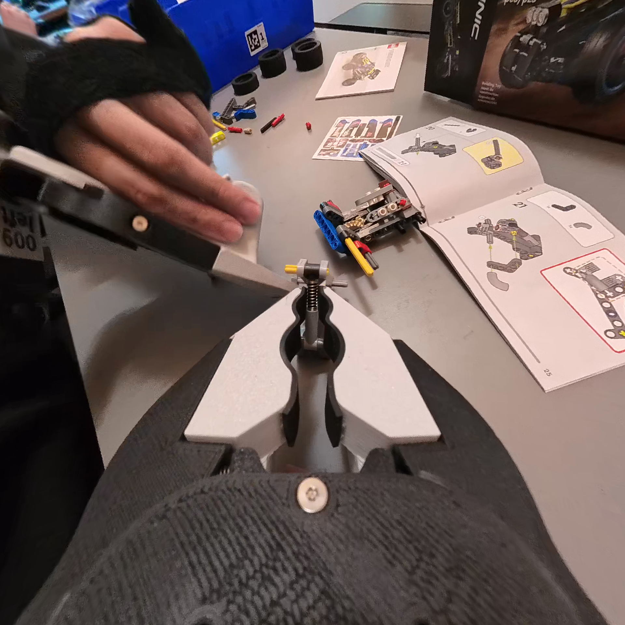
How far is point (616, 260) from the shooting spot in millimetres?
163

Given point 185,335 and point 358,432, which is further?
point 185,335

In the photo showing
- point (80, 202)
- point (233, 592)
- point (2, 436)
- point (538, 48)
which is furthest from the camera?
point (538, 48)

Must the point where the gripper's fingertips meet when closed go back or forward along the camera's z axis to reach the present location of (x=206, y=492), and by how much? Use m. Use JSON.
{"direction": "back", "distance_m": 0.103}

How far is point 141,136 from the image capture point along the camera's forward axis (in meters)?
0.117

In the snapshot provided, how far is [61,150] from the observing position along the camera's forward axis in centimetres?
11.7

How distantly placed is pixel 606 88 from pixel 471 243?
0.525 feet

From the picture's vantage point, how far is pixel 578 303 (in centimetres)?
15.6

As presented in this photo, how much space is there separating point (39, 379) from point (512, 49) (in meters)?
0.459

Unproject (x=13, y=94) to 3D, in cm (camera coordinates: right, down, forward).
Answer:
(-13.1, -9.5, 11.5)

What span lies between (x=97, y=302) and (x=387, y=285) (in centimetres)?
26.3

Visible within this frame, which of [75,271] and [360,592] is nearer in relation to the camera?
[360,592]

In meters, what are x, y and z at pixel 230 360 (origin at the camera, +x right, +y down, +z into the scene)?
(-0.027, 0.016, 0.085)

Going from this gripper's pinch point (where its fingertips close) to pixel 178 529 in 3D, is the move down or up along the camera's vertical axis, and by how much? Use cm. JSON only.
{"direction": "down", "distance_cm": 5.2}

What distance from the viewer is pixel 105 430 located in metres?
0.180

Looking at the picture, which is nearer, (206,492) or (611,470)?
(206,492)

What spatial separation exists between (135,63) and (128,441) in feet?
0.516

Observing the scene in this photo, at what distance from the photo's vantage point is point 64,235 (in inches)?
12.55

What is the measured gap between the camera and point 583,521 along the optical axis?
0.370 ft

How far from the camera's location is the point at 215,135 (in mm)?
353

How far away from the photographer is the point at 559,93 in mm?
217

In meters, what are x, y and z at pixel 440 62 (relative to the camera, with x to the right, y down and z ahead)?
(0.134, -0.261, 0.274)

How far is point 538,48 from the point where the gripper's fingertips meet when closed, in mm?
274

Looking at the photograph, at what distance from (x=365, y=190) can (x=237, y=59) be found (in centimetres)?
41.2

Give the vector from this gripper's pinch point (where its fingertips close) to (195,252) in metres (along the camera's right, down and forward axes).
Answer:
(-0.061, -0.017, -0.017)

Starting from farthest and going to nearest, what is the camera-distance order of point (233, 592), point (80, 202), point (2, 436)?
point (2, 436)
point (80, 202)
point (233, 592)

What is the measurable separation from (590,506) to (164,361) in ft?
0.831
